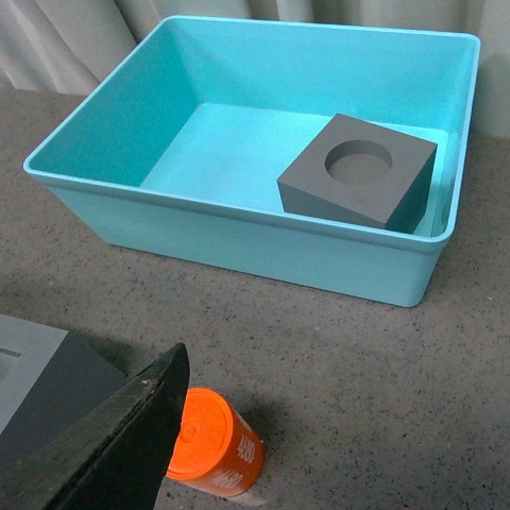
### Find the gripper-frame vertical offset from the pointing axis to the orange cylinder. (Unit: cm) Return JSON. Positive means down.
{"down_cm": 11.4}

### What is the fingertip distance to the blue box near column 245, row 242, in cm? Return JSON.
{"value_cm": 22.1}

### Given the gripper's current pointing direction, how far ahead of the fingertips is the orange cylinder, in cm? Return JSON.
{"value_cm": 5.9}

